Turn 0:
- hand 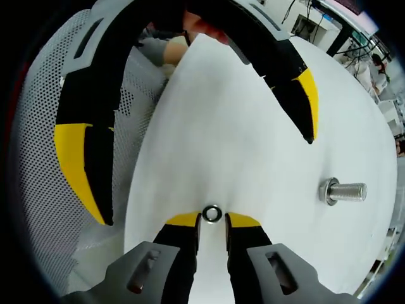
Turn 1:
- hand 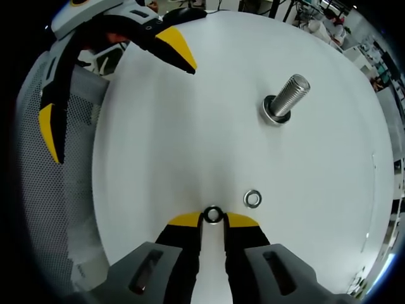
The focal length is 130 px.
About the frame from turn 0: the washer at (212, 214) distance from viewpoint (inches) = 4.8
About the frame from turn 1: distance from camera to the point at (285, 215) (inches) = 4.7
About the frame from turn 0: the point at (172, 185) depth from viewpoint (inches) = 5.1
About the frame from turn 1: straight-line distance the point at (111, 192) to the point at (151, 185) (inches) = 2.3
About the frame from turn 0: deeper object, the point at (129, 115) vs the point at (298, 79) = point at (129, 115)
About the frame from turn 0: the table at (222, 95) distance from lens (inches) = 5.8
